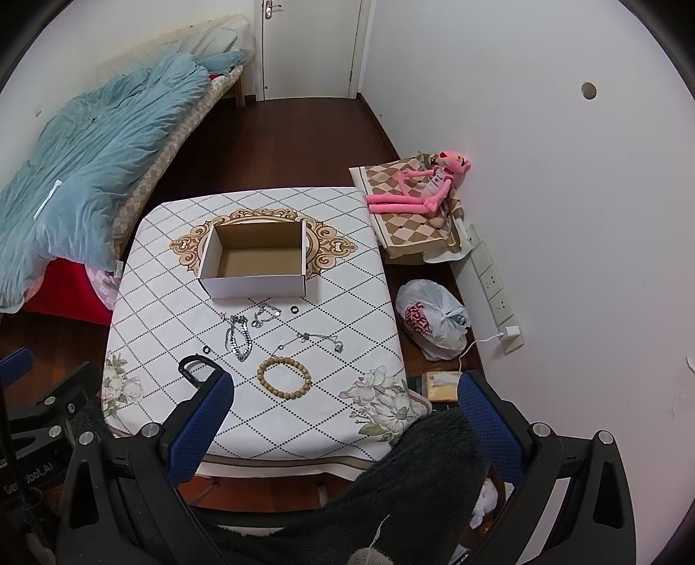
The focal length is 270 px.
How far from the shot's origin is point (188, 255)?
1.624 feet

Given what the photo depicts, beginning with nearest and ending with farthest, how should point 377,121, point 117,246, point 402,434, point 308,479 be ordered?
point 402,434, point 117,246, point 308,479, point 377,121

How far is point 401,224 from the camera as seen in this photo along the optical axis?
910 millimetres

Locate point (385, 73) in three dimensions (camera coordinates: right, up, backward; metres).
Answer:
(0.276, 1.530, -1.355)

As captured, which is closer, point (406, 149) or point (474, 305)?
point (474, 305)

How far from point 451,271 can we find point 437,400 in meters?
0.51

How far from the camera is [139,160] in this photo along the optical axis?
56.7cm

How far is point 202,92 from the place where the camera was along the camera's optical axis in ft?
3.00

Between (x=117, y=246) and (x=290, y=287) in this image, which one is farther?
(x=117, y=246)

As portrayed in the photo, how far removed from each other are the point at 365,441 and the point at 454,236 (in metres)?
0.77

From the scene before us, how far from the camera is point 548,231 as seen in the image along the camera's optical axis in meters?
0.51

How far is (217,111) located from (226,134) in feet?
2.07

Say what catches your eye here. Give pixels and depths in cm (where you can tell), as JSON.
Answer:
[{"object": "empty box", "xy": [256, 285], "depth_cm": 43.2}, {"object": "bead bracelet", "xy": [285, 377]}, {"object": "small black ring", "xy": [294, 310]}]

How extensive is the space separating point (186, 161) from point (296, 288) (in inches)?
62.15

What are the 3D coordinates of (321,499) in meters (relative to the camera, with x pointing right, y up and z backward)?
(-0.060, -0.525, -0.545)

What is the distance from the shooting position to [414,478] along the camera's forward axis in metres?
0.28

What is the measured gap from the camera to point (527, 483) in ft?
0.14

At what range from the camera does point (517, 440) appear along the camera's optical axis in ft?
0.20
